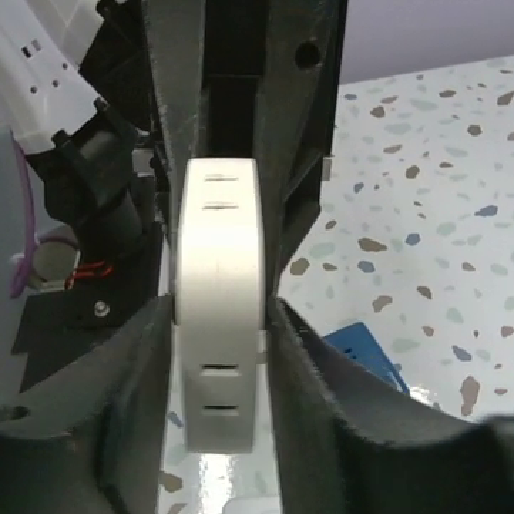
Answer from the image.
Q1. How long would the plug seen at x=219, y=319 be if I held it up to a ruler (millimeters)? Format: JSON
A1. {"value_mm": 68}

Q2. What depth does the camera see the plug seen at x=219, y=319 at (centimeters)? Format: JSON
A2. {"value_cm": 10.8}

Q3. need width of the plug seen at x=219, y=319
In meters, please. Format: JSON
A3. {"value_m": 0.017}

